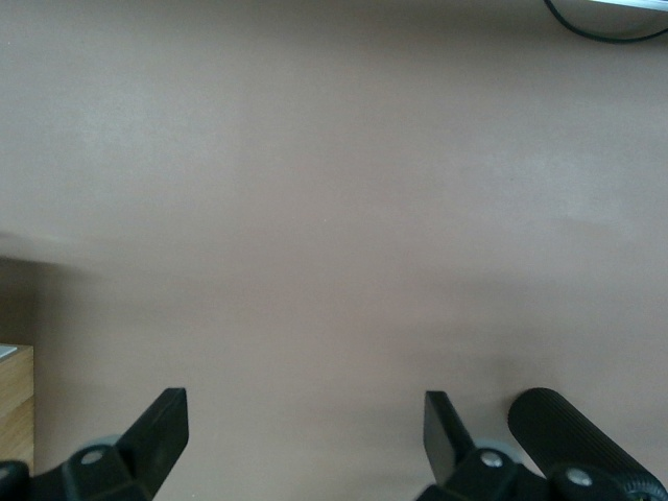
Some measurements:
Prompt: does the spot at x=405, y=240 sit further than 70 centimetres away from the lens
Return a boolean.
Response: False

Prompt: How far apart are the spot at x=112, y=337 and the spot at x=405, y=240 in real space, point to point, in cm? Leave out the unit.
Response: 43.5

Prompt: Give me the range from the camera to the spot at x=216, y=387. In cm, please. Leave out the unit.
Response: 58.4

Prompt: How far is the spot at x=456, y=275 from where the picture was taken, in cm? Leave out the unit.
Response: 57.2

